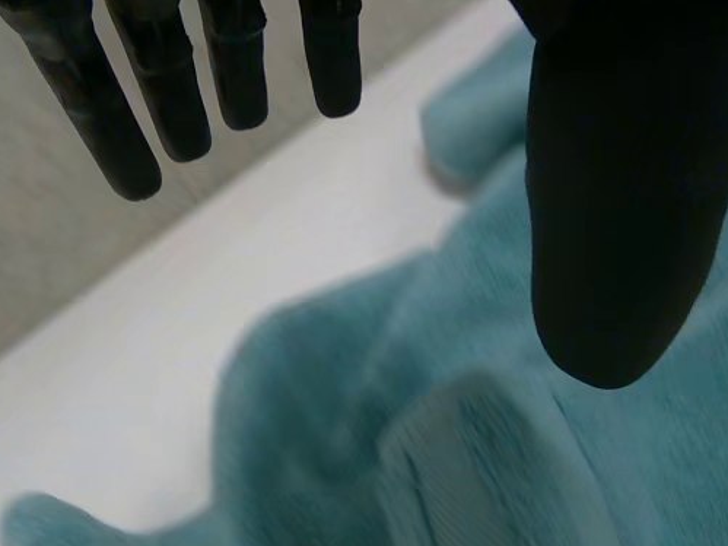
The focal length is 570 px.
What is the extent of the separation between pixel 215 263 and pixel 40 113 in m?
0.258

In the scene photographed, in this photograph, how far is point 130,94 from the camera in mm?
626

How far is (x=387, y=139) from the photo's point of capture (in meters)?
0.597

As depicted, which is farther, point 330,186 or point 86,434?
point 330,186

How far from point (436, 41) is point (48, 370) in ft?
2.101

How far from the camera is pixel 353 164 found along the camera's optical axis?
0.579 meters

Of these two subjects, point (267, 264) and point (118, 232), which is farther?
point (118, 232)

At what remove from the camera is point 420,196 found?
1.532 feet

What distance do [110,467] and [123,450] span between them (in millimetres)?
13

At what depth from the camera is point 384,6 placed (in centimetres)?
79.0

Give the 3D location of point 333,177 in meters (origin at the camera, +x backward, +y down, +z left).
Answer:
(-0.579, -0.096, 0.031)

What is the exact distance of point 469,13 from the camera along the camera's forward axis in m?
0.845

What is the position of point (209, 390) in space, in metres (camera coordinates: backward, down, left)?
(-0.376, 0.078, 0.103)

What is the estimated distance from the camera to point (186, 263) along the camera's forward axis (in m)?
0.568

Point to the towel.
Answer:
(687,514)

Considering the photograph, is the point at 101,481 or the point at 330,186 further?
the point at 330,186

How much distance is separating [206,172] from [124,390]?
345 millimetres

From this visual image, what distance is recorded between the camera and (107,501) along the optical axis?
329 millimetres
